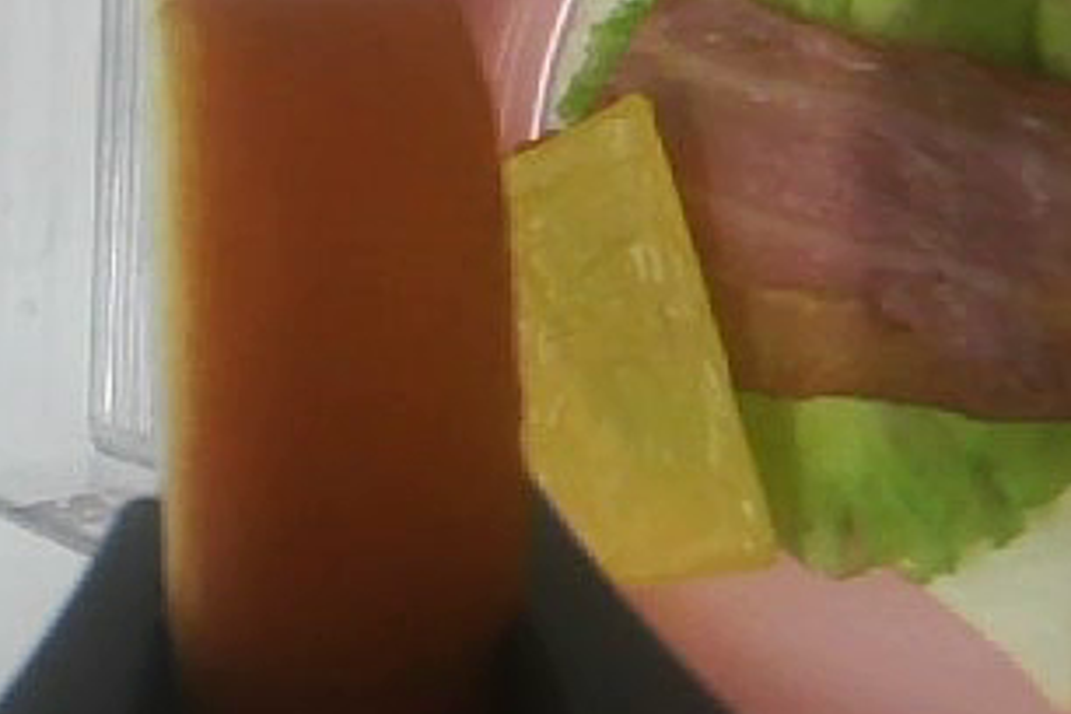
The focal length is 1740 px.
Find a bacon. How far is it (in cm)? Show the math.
Pixel: (995, 225)
Edges: (964, 410), (1038, 83)
Size in the image = √((1038 - 964)² + (410 - 83)²) = 335 px
True size ≈ 4.8 cm
Depth = focal length × true size / size in the image = 1740 × 4.8 / 335 = 24.9 cm
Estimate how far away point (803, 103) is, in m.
0.281
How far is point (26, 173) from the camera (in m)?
0.524
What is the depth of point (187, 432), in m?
0.096
